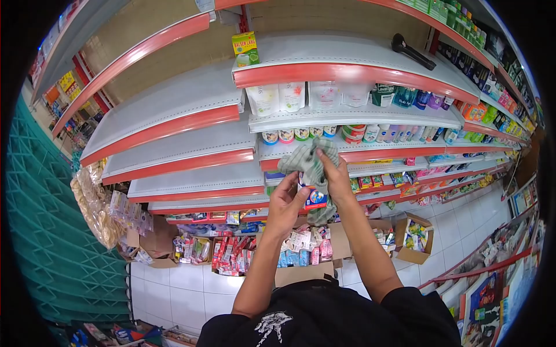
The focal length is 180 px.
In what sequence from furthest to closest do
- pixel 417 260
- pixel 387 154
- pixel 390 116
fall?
pixel 417 260, pixel 387 154, pixel 390 116

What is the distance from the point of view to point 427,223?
1115 millimetres

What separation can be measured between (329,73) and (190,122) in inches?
14.67

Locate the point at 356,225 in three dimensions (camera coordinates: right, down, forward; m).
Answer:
(0.149, 0.088, 0.316)

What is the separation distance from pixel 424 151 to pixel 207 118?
93.6cm

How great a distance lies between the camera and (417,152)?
0.664m

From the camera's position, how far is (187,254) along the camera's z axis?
1202mm

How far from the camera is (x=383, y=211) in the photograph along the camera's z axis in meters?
1.330

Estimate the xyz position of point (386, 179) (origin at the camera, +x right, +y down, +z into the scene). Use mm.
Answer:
(606, 0, 876)

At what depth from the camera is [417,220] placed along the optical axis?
1099mm

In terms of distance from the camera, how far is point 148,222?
100.0 cm

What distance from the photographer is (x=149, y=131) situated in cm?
41.5

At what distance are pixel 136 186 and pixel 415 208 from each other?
225.6 centimetres

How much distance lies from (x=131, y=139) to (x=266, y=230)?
1.698 feet

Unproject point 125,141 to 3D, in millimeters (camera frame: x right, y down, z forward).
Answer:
(-517, -131, 421)

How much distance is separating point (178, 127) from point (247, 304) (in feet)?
1.556

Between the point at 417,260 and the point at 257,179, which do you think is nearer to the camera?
the point at 257,179

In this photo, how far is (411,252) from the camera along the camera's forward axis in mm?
1008

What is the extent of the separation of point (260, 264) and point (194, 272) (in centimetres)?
143.7

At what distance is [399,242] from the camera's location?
1.082 metres

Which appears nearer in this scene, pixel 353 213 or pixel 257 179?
pixel 353 213

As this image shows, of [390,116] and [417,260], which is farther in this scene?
[417,260]

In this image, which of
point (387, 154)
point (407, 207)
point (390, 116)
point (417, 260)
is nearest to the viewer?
point (390, 116)
